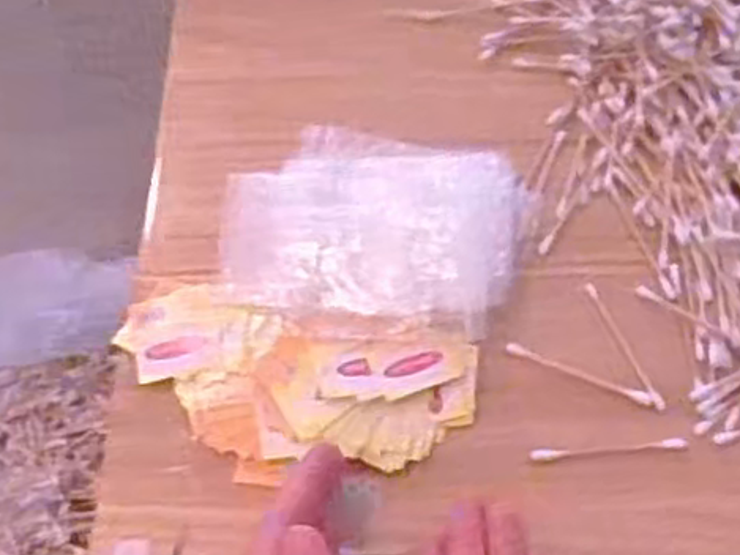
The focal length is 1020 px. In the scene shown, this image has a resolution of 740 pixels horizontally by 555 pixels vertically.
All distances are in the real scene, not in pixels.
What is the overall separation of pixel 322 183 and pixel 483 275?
0.302 ft

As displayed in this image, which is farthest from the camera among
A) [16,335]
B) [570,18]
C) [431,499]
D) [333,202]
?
[16,335]

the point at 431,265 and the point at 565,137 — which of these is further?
the point at 565,137

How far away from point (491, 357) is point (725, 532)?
13.0 centimetres

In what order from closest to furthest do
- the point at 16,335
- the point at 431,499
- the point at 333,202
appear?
1. the point at 431,499
2. the point at 333,202
3. the point at 16,335

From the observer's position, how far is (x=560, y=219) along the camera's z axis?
0.507m

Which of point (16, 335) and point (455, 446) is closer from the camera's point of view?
point (455, 446)

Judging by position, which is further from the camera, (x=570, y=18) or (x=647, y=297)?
(x=570, y=18)

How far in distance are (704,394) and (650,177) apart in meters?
0.116

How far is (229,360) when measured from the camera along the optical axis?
0.476 m

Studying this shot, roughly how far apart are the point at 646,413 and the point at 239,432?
0.185 metres

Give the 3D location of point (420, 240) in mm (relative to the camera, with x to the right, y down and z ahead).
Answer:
(24, -17, 478)

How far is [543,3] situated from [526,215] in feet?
0.452

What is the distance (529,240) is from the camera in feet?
1.647

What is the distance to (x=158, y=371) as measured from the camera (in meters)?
0.474

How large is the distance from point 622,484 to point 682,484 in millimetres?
28

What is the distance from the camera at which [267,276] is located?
1.602 feet

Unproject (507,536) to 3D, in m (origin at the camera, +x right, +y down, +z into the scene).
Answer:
(0.059, 0.111, 0.435)

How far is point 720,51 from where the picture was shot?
1.713 feet

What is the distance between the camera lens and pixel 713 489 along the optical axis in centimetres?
44.9

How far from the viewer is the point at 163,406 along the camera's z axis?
469 millimetres

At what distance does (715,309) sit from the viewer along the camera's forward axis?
47.8cm

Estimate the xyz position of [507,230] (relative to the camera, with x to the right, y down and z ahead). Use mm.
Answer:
(65, -22, 478)
